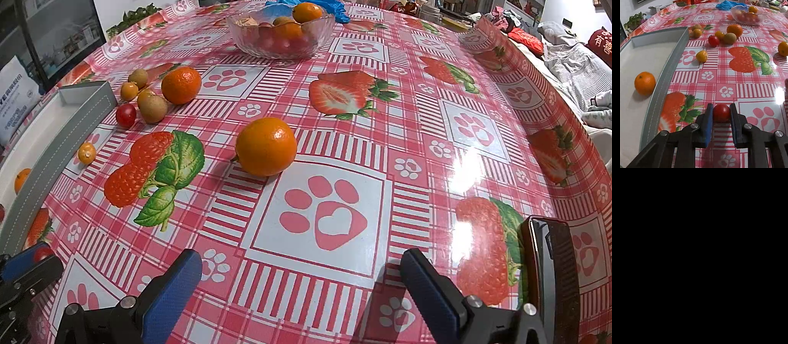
Q1. From where this photo was taken, how far away is the yellow tomato at (701, 56) in millimetres? Return JSON.
A1. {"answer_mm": 176}

Q2. How far away from the viewer does the kiwi at (730, 38) sit in millimetres? Return JSON.
A2. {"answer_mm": 199}

Q3. Determine whether the red cherry tomato at (721, 112) is positioned farther from the camera than the grey tray at (667, 70). Return JSON.
A3. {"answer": false}

Q4. Please estimate how far the red cherry tomato at (721, 112) lies from the grey tray at (667, 70). Report lengths in millimetres. Return JSON.
A4. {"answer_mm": 103}

